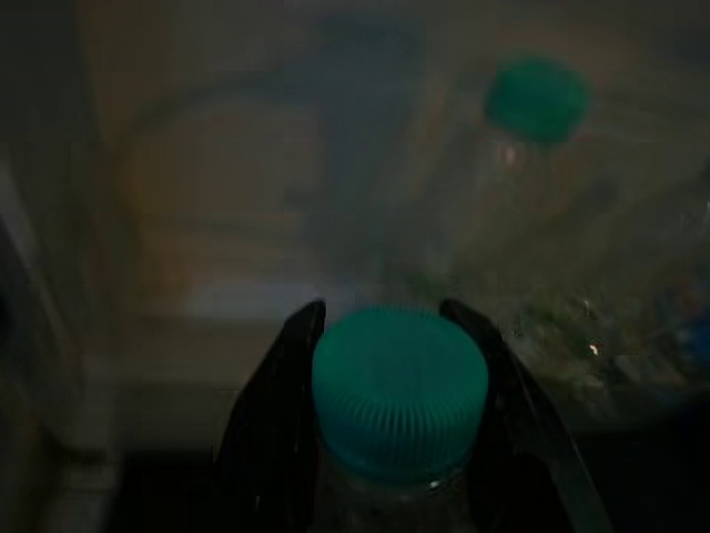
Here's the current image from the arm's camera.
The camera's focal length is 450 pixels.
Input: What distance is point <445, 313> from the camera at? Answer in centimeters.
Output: About 9.1 cm.
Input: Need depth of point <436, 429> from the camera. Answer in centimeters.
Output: About 6.5 cm.
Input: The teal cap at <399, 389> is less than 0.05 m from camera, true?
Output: No.
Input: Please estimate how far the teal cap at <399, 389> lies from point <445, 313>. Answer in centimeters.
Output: About 2.8 cm.
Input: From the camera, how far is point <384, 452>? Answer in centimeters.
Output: About 6.9 cm.
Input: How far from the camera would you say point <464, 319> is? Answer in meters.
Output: About 0.089 m.
